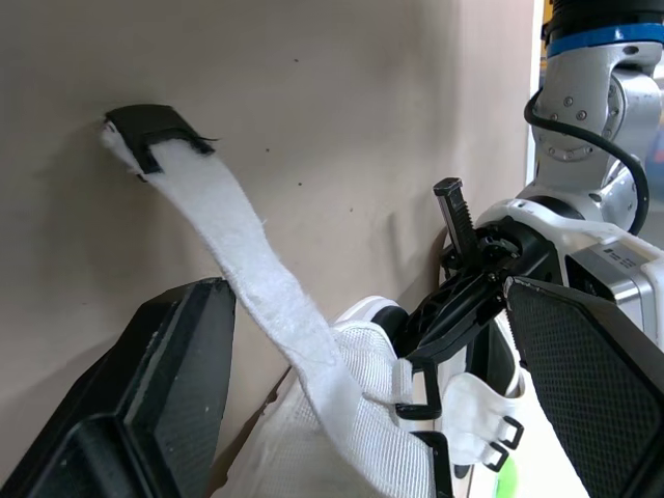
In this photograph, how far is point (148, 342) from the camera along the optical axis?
63mm

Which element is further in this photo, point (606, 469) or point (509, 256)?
point (509, 256)

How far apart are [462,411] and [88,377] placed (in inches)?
12.92

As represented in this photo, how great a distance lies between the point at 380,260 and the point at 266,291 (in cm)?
13.0

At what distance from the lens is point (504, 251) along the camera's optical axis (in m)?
0.211

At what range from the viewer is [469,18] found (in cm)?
30.4

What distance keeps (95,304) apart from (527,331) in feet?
0.322

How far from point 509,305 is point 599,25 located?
0.638 feet

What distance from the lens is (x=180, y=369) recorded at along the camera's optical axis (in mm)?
64

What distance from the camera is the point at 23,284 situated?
0.077 meters

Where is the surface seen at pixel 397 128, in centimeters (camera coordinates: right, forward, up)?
(3.5, 21.9, 6.6)

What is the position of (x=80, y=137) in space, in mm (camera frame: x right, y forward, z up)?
(-52, 83, 23)

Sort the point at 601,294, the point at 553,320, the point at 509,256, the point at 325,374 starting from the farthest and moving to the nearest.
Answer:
1. the point at 509,256
2. the point at 601,294
3. the point at 325,374
4. the point at 553,320

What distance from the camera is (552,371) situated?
3.29 inches

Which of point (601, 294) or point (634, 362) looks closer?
point (634, 362)

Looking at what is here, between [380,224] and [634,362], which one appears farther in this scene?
[380,224]

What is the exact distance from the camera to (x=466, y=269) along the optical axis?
0.722ft

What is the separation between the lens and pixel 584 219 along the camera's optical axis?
0.221 metres

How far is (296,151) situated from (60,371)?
9.5cm

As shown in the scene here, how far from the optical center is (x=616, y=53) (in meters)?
0.211

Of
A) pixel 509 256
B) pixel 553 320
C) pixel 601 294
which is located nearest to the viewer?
pixel 553 320

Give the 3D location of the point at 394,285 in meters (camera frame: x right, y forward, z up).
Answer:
(0.036, 0.238, -0.020)

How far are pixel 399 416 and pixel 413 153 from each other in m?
0.152
